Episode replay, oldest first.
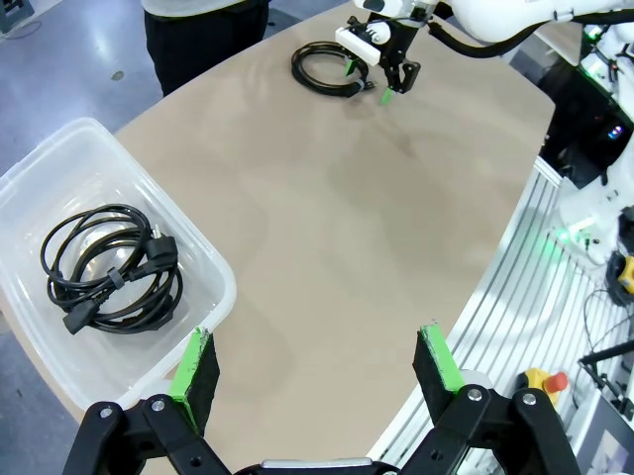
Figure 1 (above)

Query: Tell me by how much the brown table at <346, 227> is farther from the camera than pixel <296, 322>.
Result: ~7 cm
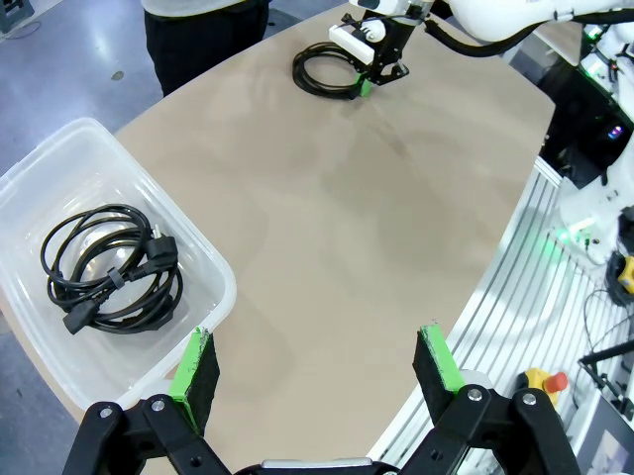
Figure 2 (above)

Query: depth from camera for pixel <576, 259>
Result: ~76 cm
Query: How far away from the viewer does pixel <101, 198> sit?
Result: ~46 cm
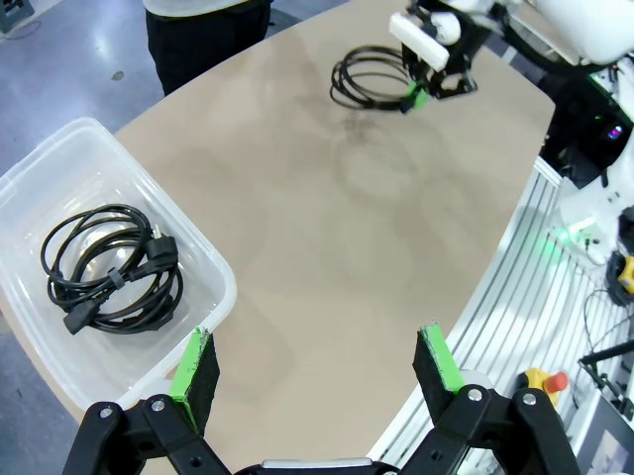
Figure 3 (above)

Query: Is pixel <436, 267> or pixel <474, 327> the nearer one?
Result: pixel <436, 267>
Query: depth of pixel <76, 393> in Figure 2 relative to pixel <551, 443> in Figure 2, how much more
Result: ~19 cm
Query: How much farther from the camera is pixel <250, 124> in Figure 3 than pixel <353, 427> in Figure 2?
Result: 16 cm
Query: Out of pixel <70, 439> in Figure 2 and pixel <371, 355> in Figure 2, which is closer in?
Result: pixel <371, 355> in Figure 2
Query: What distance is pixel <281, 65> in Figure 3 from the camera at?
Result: ~63 cm
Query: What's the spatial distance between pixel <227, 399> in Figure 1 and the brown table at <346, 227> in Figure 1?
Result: ~28 cm
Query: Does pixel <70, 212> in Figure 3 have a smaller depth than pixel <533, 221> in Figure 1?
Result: yes
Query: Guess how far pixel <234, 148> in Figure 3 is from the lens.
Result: ~54 cm
